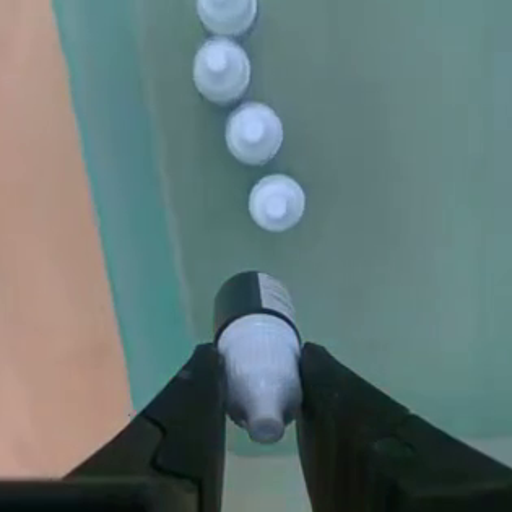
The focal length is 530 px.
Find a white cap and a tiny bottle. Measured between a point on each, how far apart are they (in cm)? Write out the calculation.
White cap: at (252, 124), depth: about 15.3 cm
Tiny bottle: at (278, 195), depth: about 16.0 cm
Difference across the image: about 2.1 cm
Depth difference = 16.0 - 15.3 = 0.7 cm
Total distance = sqrt(difference across the image^2 + depth difference^2) = sqrt(2.1^2 + 0.7^2) = 2.2 cm
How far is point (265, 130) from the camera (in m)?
0.156
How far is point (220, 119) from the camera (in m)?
0.194
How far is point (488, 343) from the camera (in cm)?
20.3
